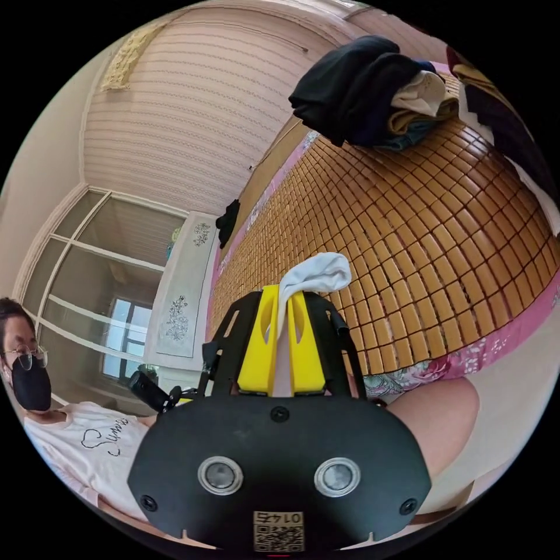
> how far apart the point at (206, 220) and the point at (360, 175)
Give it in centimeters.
173.0 cm
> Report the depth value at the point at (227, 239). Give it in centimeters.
132.5 cm
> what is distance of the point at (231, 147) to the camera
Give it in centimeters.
110.7 cm
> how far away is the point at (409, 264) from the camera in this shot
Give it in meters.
0.174 m
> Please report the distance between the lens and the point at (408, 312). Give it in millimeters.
165 mm
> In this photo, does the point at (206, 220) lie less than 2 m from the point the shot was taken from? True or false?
true
